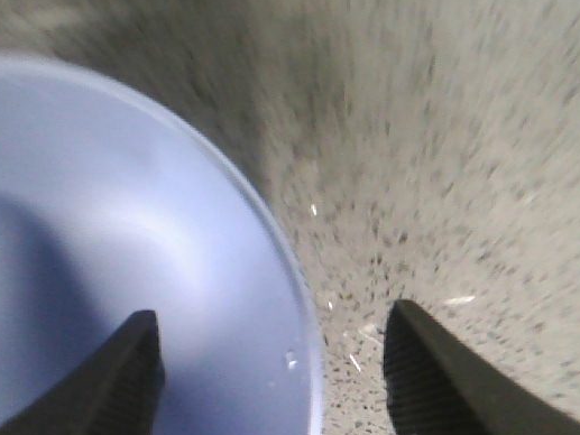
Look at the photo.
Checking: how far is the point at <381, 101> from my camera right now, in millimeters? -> Close to 190 mm.
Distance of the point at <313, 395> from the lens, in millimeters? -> That's 131 mm.
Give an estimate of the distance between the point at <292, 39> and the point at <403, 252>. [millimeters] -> Straight line: 84 mm.
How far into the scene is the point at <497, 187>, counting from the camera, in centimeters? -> It's roughly 19.0 cm from the lens.
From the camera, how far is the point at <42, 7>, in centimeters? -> Estimated at 19.3 cm.
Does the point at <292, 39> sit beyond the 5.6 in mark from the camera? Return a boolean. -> True
